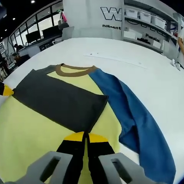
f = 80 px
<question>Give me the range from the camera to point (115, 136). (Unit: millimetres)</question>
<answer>109 mm</answer>
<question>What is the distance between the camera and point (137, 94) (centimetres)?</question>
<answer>17.6 cm</answer>
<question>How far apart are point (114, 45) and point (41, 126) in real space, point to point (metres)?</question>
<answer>0.614 m</answer>
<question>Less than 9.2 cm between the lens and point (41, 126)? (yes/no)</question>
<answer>no</answer>
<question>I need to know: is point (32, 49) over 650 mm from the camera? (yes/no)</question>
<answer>yes</answer>
